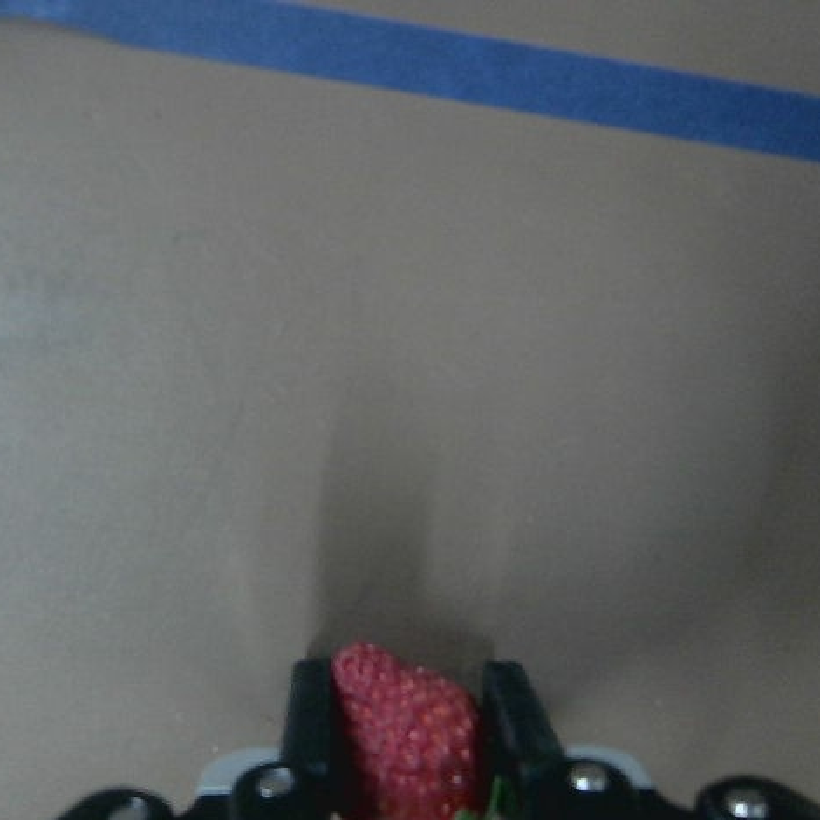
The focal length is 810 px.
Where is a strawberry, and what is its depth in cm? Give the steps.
Location: (405, 730)
Edge pixels: (349, 744), (480, 732)
Size in the image = √((480 − 349)² + (744 − 732)²) = 132 px
Physical size ≈ 2.2 cm
Distance from the camera = focal length × physical size ÷ size in the image = 810 × 2.2 ÷ 132 = 13.5 cm
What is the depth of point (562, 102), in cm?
13.1
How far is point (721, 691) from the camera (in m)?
0.160
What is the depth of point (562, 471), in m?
0.147
